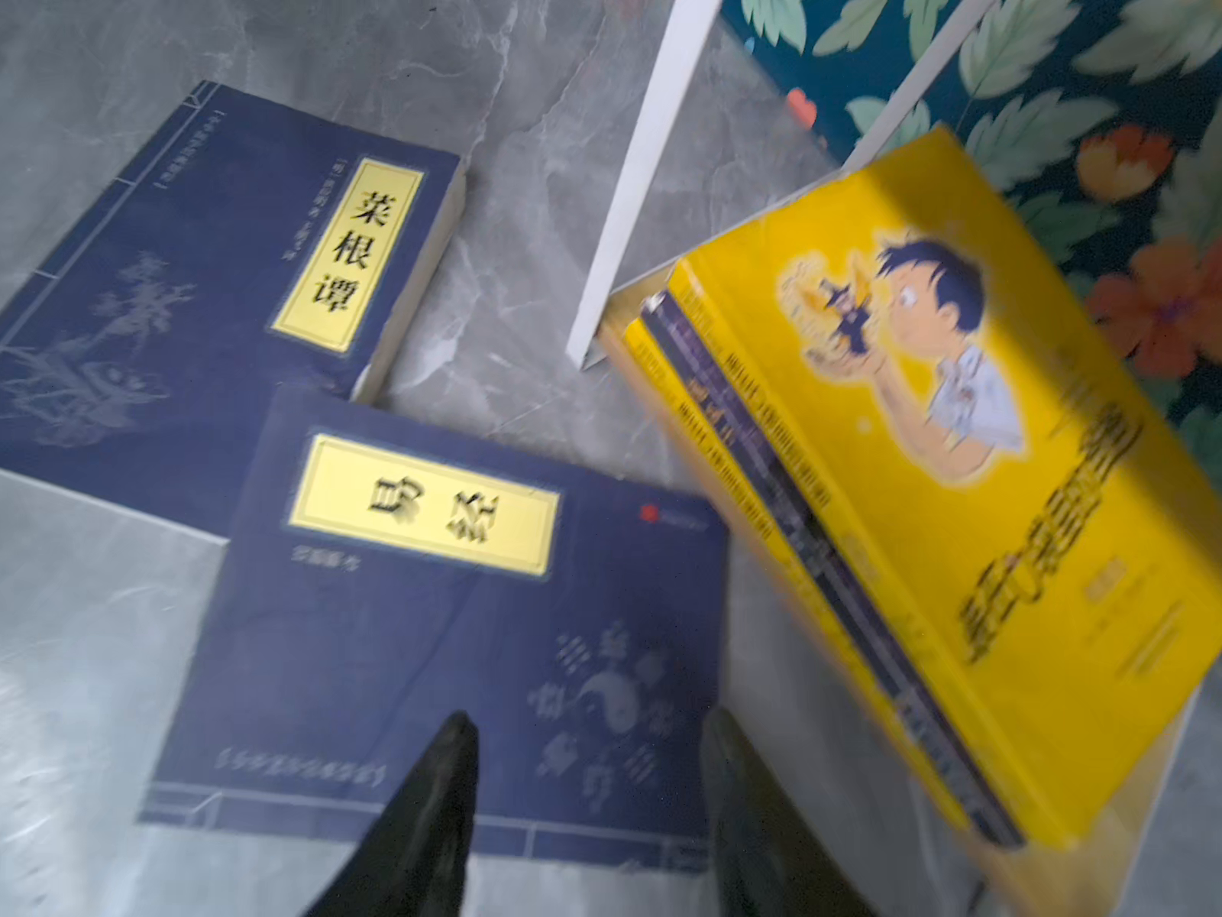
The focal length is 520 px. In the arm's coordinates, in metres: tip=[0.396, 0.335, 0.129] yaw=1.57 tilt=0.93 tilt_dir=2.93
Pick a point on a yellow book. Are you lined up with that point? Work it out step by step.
Yellow book: at (930, 516)
Where the gripper would land if lowered vertically: (502, 719)
Offset right in the image ≈ 0.135 m
Offset up in the image ≈ 0.059 m
Image right, in the arm's axes = (cos(yaw), sin(yaw)) = (cos(1.57), sin(1.57)) = (0.001, 1.000)
Image up, in the arm's axes = (-sin(yaw), cos(yaw)) = (-1.000, 0.001)
Move = offset right × image right + offset up × image up = 0.135 × (0.001, 1.000) + 0.059 × (-1.000, 0.001) = (-0.059, 0.135) m
Goal = tip + move = (0.396, 0.335) + (-0.059, 0.135) = (0.337, 0.470) m
Distance to move = √((-0.059)² + 0.135²) = 0.147 m
Lined up (within 0.02 m)? 0.147 ≥ 0.02, so no
